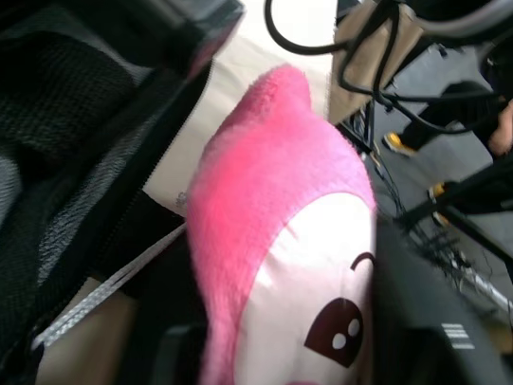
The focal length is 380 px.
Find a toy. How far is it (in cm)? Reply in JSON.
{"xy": [275, 260], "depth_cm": 5.9}
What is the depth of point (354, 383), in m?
0.062
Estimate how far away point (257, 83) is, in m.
0.090
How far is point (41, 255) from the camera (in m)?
0.081
